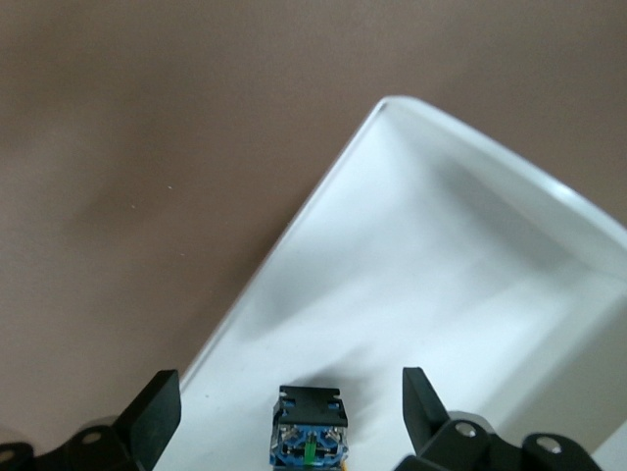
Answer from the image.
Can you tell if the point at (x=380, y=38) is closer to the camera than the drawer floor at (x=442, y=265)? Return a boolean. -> False
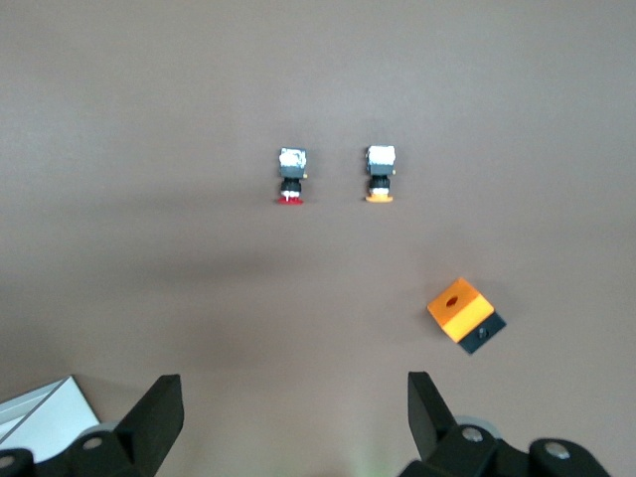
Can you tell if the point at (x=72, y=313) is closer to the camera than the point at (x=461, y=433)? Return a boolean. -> False
